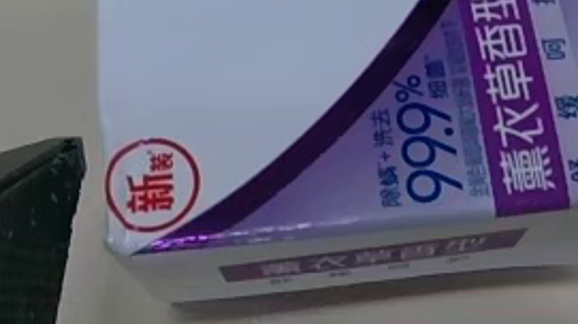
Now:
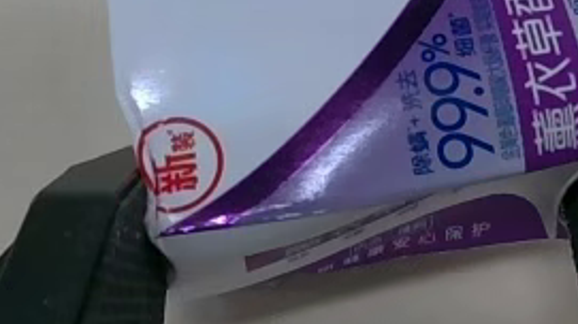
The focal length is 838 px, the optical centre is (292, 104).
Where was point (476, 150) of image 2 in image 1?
[444, 186]
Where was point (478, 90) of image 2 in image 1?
[448, 131]
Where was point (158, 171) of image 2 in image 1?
[135, 189]
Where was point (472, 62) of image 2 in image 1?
[444, 104]
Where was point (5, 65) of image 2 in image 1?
[13, 76]
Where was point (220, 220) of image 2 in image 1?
[194, 241]
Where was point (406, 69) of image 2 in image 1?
[380, 107]
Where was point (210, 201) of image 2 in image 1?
[184, 222]
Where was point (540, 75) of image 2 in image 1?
[509, 119]
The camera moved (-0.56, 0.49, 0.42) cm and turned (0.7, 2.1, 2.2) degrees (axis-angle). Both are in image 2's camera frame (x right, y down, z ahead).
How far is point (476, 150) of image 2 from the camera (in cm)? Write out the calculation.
Same point in image 1: (444, 186)
Lens distortion: small
Without the rotation = (444, 186) rotated by (-0.7, -2.1, -2.2) degrees = (416, 191)
Parallax in x = 416 - 476 = -60 px
Pixels from centre = 416 - 292 = 124 px
Depth = (focal length * move right - pixels from centre * move ahead) / parallax = (838 * (-0.56) - 124 * 0.42) / (-60) = (-469.28 - 52.08) / (-60) = -521.36 / (-60) = 8.7 cm
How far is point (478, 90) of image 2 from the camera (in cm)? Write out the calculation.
Same point in image 1: (448, 131)
Lens distortion: small
Without the rotation = (448, 131) rotated by (-0.7, -2.1, -2.2) degrees = (418, 136)
Parallax in x = 418 - 478 = -60 px
Pixels from centre = 418 - 292 = 126 px
Depth = (focal length * move right - pixels from centre * move ahead) / parallax = (838 * (-0.56) - 126 * 0.42) / (-60) = (-469.28 - 52.92) / (-60) = -522.2 / (-60) = 8.7 cm
